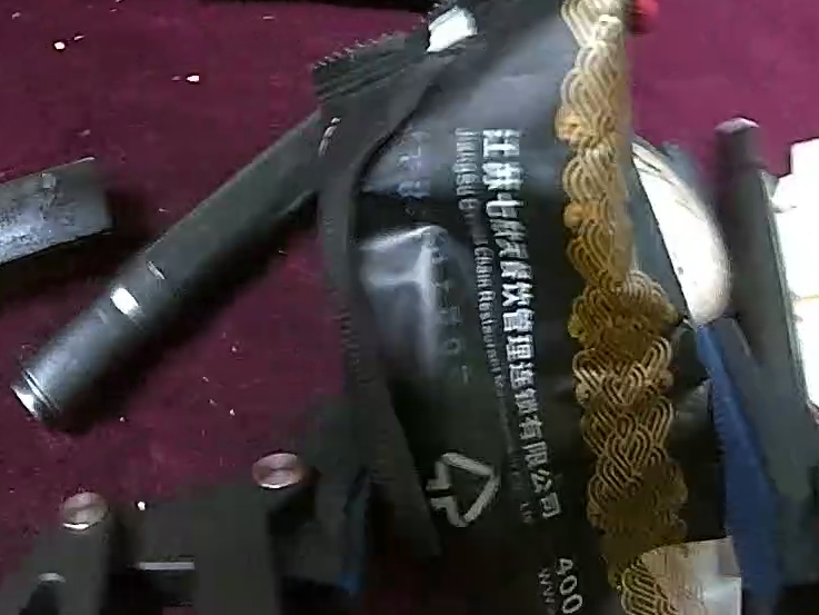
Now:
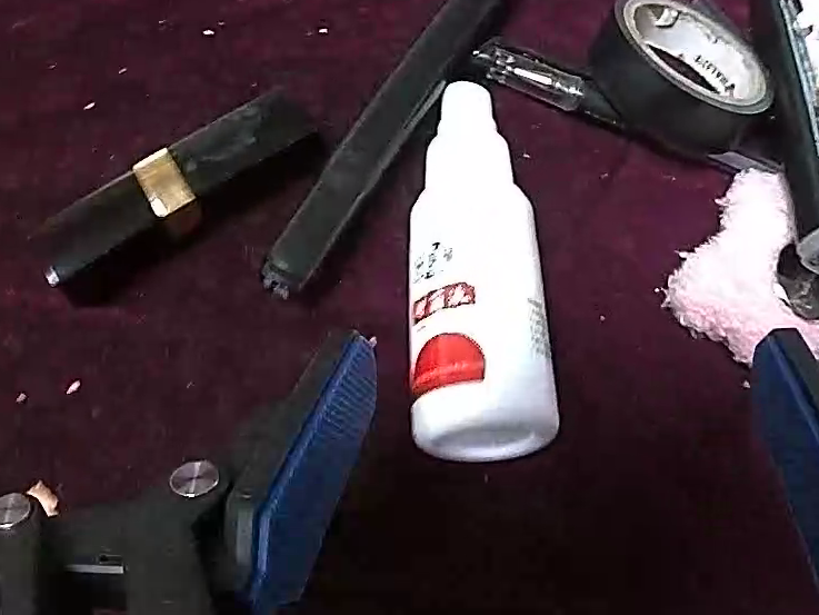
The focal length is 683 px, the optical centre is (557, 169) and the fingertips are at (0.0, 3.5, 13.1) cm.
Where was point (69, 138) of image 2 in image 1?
out of view
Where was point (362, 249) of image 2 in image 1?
[152, 386]
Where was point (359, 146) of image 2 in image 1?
[167, 262]
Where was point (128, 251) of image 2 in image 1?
out of view
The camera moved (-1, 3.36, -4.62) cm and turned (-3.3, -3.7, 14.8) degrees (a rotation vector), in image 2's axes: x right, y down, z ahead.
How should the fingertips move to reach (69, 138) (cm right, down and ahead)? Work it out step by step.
In image 1: out of view, so can't triangulate
Depth ≈ 14.8 cm
Right of the camera ≈ -13.0 cm
Down from the camera ≈ -0.8 cm
Offset = (right, down, depth) - fingertips = (-13.0, -0.8, 14.8) - (0.0, 3.5, 13.1) = (-13.0, -4.3, 1.7) cm
Is that point where the fingertips would close? no
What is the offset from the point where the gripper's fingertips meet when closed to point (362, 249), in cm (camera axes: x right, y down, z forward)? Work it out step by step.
In image 1: (152, 386)
Lens distortion: too large to triangulate
Depth ≈ 16.4 cm
Right of the camera = (x - centre x) * depth / focal length = (362 - 557) * 16.4 / 683 = -4.7 cm
Down from the camera = (y - centre y) * depth / focal length = (249 - 169) * 16.4 / 683 = 1.9 cm
Offset = (right, down, depth) - fingertips = (-4.7, 1.9, 16.4) - (0.0, 3.5, 13.1) = (-4.7, -1.6, 3.3) cm
Is that point where the fingertips would close? no
